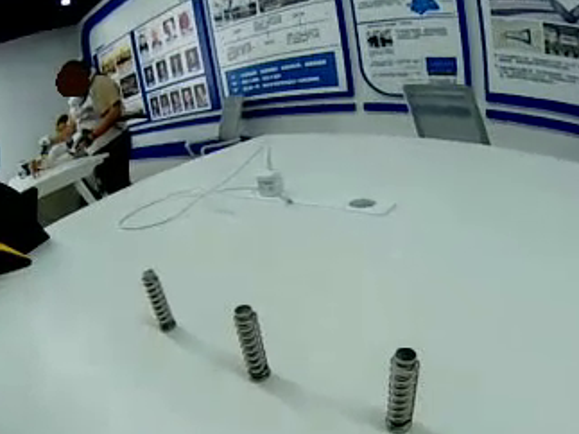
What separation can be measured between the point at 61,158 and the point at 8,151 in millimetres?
2211

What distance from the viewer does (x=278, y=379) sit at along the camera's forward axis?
244mm

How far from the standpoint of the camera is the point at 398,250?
0.401m

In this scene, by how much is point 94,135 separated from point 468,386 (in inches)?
107.43

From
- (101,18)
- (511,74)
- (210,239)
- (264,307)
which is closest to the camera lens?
(264,307)

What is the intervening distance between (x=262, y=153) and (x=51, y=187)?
1.630 m

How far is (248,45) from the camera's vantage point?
2694 millimetres

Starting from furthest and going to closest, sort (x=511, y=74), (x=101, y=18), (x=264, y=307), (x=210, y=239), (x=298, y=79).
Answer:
(x=101, y=18) → (x=298, y=79) → (x=511, y=74) → (x=210, y=239) → (x=264, y=307)

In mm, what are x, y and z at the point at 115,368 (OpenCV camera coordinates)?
(-149, 121, 276)

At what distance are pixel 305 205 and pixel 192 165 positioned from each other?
22.93 inches

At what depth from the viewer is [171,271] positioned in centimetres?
43.1

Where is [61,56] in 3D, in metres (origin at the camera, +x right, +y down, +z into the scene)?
(-2.936, -2.331, 4.068)

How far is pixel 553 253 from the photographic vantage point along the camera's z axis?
355mm

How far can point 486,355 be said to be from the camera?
232 millimetres

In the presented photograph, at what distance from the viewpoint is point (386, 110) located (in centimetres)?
226.3

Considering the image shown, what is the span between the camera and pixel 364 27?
2.116 meters

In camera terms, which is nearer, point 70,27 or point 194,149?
point 194,149

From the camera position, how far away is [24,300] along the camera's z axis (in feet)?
1.430

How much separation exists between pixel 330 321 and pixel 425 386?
0.332 feet

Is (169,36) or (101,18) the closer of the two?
(169,36)

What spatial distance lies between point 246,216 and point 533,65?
1885 mm

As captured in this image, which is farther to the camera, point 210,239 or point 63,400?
point 210,239

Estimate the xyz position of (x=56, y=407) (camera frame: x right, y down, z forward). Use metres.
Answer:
(-0.192, 0.143, 0.234)
